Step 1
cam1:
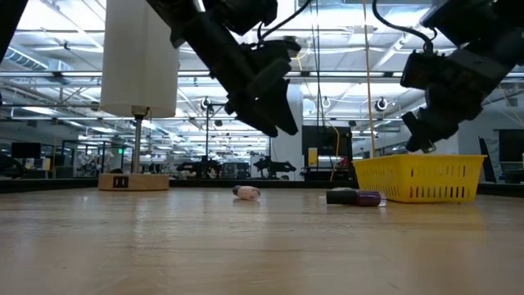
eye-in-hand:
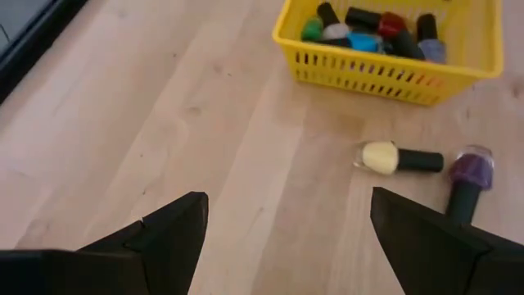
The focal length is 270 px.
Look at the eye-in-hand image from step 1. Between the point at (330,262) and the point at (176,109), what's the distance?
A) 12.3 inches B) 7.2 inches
B) 7.2 inches
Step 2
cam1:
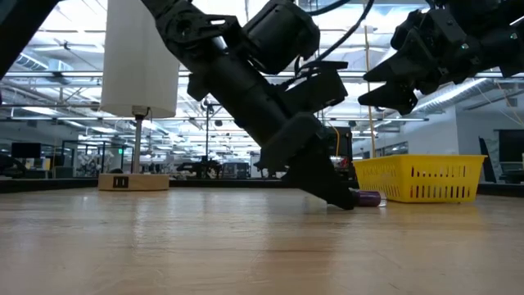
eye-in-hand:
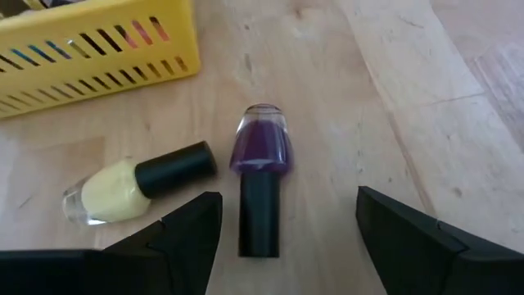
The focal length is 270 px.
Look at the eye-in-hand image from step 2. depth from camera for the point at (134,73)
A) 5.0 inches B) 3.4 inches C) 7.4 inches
A) 5.0 inches
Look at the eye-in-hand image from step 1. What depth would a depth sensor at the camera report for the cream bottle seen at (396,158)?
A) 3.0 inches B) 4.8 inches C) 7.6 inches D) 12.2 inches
C) 7.6 inches
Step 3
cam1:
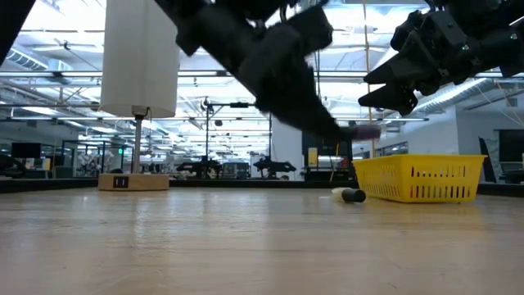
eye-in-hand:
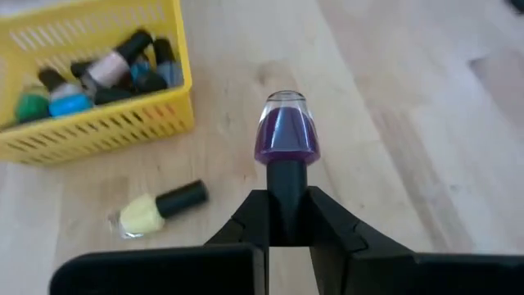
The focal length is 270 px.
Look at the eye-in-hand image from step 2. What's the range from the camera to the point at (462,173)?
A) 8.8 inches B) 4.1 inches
B) 4.1 inches
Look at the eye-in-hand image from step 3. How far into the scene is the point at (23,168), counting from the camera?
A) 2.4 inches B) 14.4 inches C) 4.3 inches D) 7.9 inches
D) 7.9 inches
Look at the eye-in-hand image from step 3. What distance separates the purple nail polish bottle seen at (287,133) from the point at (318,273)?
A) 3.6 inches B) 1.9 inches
B) 1.9 inches
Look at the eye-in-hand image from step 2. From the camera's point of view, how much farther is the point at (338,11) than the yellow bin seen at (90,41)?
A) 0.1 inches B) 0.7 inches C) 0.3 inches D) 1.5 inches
D) 1.5 inches
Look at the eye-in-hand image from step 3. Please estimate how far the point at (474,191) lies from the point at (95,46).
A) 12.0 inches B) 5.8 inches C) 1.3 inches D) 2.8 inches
A) 12.0 inches
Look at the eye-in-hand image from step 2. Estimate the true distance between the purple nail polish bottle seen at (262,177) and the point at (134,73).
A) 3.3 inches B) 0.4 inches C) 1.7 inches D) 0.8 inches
A) 3.3 inches
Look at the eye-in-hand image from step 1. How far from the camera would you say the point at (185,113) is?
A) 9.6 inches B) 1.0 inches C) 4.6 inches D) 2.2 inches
A) 9.6 inches
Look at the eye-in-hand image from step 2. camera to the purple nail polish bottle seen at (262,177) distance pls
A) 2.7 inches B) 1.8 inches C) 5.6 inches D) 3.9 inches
D) 3.9 inches
